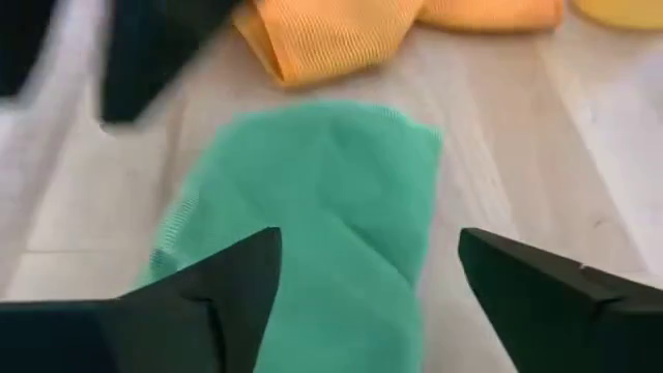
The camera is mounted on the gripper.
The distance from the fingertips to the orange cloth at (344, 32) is 13.8 centimetres.
